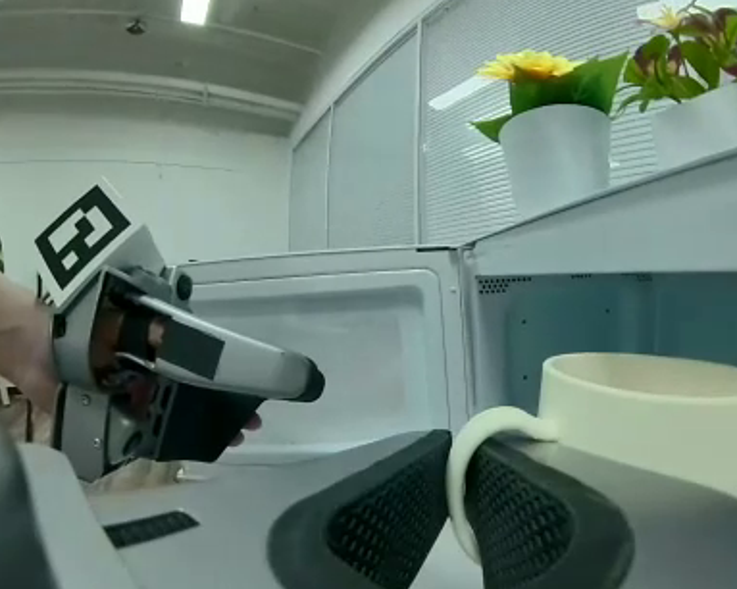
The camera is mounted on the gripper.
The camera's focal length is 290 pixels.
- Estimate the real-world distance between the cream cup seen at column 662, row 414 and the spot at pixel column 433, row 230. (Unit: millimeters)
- 1197 millimeters
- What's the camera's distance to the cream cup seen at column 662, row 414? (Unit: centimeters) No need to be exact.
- 5 centimeters
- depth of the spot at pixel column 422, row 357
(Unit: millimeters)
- 284 millimeters
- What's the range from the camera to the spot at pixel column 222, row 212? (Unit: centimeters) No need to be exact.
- 282 centimeters
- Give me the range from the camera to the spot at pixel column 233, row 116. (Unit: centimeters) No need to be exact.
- 278 centimeters
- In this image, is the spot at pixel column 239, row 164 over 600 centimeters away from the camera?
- no
